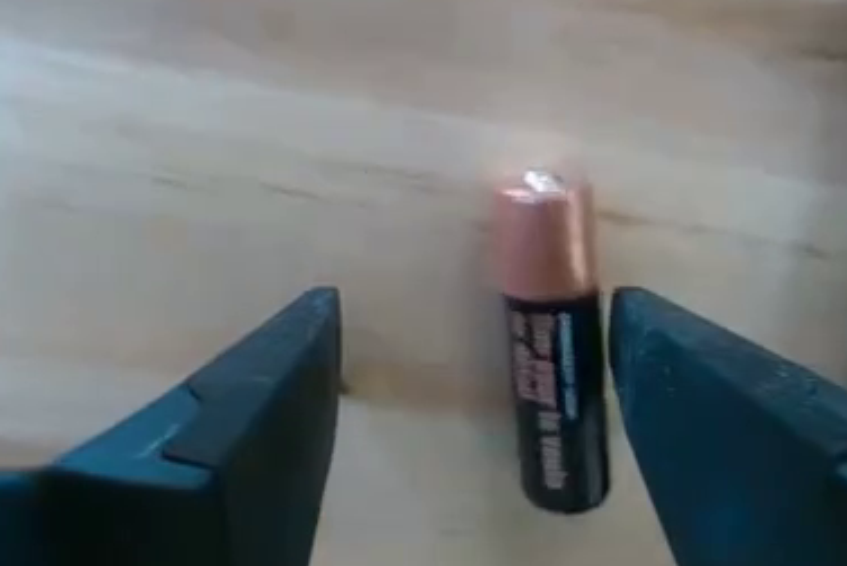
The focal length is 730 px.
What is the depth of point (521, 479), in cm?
11.8
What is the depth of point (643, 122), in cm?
11.8
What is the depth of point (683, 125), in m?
0.119
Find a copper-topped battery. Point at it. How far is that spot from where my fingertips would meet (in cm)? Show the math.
Where the fingertips would meet: pixel (487, 317), depth ≈ 10.9 cm
Copper-topped battery: pixel (548, 339), depth ≈ 11.1 cm
Forward = object depth - fingertip depth = 11.1 - 10.9 = 0.2 cm
Right of the fingertips ≈ 0.9 cm
Down from the fingertips ≈ 0.4 cm
Straight-line distance = sqrt(forward^2 + right^2 + down^2) = sqrt(0.2^2 + 0.9^2 + 0.4^2) = 1.0 cm
